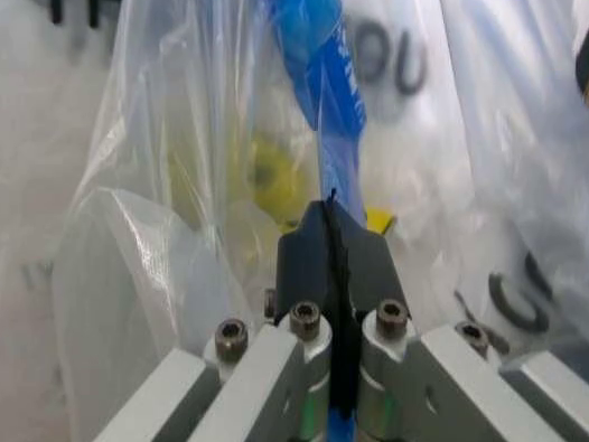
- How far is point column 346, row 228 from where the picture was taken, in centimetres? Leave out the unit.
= 12.5
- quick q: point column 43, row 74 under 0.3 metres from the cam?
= yes
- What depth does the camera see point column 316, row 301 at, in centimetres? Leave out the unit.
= 9.6
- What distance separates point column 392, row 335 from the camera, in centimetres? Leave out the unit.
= 8.8
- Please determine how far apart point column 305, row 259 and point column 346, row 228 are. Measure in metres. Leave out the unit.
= 0.020
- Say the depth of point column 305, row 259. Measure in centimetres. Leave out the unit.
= 11.3
